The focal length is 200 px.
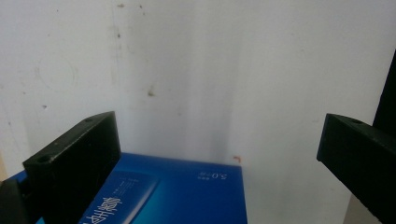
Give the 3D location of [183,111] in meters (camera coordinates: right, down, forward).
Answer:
(-0.018, -0.001, 0.249)

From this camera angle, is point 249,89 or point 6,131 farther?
point 6,131

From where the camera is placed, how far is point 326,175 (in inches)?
9.83

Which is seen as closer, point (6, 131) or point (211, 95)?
point (211, 95)

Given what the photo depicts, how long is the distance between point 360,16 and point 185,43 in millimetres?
177

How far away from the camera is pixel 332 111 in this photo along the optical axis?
0.743ft

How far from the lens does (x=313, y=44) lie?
8.25 inches

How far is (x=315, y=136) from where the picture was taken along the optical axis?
23.7cm

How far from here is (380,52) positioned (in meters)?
0.204

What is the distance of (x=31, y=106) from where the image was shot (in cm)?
27.8

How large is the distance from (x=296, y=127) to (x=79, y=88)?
273 millimetres

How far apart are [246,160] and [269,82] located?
102 millimetres

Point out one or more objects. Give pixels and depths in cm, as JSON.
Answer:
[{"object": "box", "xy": [187, 196], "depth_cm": 20.1}]

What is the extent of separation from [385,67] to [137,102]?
10.81 inches

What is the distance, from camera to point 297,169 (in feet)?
0.826

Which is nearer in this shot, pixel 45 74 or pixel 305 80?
pixel 305 80

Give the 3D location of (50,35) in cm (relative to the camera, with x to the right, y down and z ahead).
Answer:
(-17.9, -9.4, 24.4)

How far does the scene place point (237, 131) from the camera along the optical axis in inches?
9.74
